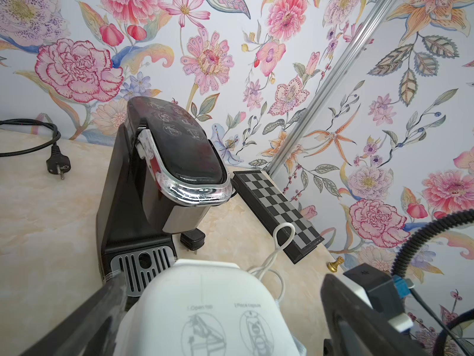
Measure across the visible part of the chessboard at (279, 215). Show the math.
Physical size ~ 31.3 cm
Endpoints: (242, 171), (309, 251)
Size in pixels = sqrt((309 - 242)**2 + (251 - 171)**2) = 104 px
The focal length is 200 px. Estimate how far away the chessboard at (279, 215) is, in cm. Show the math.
Distance = focal length * physical size / size in pixels = 200 * 31.3 / 104 = 60.2 cm
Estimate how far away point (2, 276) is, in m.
0.255
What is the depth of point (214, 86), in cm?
59.6
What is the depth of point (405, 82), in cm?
60.5
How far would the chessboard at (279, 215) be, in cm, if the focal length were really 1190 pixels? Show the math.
Distance = focal length * physical size / size in pixels = 1190 * 31.3 / 104 = 358.1 cm
